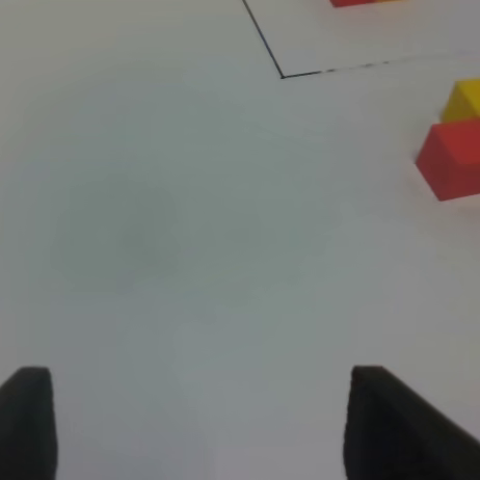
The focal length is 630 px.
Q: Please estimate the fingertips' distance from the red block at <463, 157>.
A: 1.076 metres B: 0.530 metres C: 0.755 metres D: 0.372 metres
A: D
